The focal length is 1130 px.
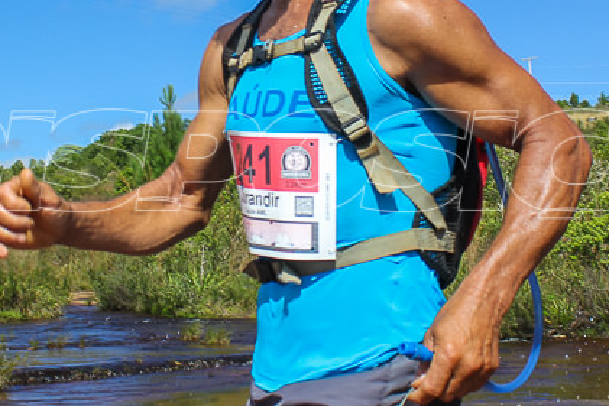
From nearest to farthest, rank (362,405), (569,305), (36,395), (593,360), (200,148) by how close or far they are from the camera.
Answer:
(362,405)
(200,148)
(36,395)
(593,360)
(569,305)

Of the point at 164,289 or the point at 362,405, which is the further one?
the point at 164,289

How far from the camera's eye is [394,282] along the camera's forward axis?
2.30 meters

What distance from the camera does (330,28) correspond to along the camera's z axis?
2.32m

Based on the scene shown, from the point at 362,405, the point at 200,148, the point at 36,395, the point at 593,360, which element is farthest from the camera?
the point at 593,360

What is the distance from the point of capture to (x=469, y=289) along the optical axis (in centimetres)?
211

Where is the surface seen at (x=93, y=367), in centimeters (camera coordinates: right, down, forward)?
(-170, 132, 918)

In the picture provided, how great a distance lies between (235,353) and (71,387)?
2.09m

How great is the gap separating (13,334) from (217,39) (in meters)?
9.41

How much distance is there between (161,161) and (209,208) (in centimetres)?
1708

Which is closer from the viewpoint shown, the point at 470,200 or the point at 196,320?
the point at 470,200

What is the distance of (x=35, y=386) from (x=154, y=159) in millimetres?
11502

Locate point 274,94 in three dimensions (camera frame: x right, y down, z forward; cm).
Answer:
(-7, -23, 243)

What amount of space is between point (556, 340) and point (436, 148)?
900 cm

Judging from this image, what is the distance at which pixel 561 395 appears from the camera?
7.75 m

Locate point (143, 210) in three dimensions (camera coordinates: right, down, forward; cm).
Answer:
(-42, 2, 296)

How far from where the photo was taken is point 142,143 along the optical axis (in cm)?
2111

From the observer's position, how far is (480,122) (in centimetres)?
227

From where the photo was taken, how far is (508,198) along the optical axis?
2286 mm

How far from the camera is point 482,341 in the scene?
83.0 inches

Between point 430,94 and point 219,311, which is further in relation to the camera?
point 219,311

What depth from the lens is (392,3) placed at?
88.5 inches

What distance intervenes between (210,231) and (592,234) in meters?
5.40
